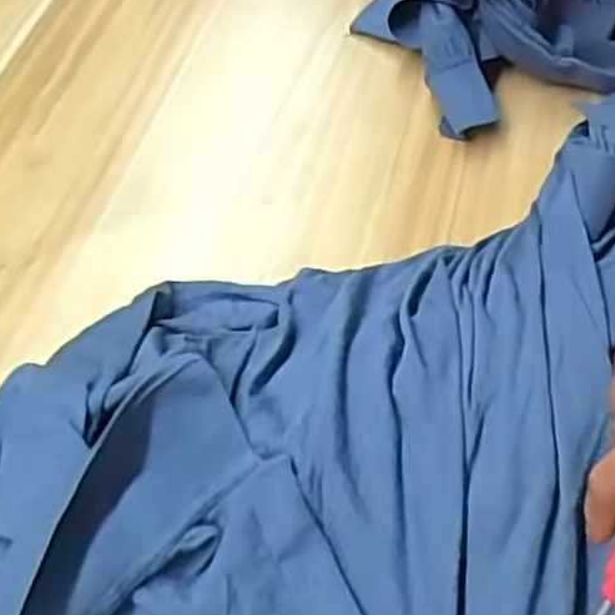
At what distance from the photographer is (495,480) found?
447 mm

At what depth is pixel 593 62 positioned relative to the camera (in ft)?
2.123

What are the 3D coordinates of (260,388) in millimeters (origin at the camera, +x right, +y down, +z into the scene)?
(-26, 45, 495)

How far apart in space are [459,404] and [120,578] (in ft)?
0.624

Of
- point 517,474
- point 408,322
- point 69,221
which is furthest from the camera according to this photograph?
point 69,221

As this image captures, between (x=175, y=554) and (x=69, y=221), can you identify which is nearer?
(x=175, y=554)

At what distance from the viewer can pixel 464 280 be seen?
526 millimetres

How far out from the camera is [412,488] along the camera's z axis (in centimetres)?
45.5

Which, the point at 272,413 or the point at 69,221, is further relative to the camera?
the point at 69,221

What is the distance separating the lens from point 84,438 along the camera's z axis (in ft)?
1.495

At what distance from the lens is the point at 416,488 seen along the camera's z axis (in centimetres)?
45.5

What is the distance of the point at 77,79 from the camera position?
682 millimetres

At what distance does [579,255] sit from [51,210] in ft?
1.248

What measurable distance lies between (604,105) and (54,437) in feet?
1.445

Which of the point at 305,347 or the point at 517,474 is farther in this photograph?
the point at 305,347

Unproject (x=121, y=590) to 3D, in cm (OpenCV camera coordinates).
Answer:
(-8.6, 13.3, 43.7)

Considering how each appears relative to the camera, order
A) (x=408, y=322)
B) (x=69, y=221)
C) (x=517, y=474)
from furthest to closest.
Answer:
(x=69, y=221), (x=408, y=322), (x=517, y=474)

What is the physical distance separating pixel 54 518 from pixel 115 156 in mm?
309

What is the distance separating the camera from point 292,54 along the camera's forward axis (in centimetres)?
70.8

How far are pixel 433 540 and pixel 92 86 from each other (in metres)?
0.453

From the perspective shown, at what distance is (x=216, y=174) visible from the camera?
64.3 centimetres

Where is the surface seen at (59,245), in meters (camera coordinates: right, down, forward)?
(-0.175, -0.047, 0.618)

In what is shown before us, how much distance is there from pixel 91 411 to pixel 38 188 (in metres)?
0.234
